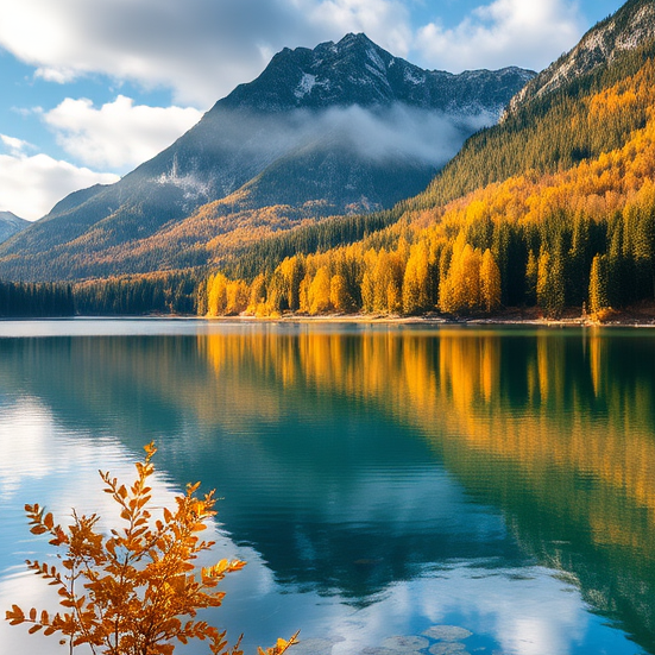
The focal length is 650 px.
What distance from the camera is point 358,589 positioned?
15435 millimetres

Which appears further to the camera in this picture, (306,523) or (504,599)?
(306,523)

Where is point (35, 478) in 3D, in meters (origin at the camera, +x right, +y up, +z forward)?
(-10.74, -5.41, 25.74)

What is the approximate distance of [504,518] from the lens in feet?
65.2

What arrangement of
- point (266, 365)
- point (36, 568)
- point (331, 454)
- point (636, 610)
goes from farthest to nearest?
1. point (266, 365)
2. point (331, 454)
3. point (636, 610)
4. point (36, 568)

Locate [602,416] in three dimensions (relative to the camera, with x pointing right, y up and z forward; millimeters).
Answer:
(13737, -4325, 32478)

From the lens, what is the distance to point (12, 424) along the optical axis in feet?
120

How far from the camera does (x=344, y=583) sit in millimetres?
15826

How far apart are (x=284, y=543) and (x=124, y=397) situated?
29.7m

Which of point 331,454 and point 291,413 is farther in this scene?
point 291,413

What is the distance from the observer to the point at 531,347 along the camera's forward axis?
68.3 meters

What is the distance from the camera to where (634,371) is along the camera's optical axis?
47.6 meters

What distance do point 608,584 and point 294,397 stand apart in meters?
29.2

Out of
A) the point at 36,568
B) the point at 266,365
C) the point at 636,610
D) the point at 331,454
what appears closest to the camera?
the point at 36,568

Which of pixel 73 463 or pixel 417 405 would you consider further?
pixel 417 405

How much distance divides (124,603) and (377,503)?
660 inches

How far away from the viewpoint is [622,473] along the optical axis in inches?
913

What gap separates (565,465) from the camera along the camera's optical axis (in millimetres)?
24629

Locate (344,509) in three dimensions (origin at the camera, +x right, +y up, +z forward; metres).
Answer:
(0.60, -5.59, 21.45)

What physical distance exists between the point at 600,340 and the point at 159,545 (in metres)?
77.6

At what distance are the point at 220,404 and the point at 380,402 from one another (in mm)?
9912

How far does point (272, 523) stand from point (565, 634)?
9558 mm

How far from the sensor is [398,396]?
41355mm
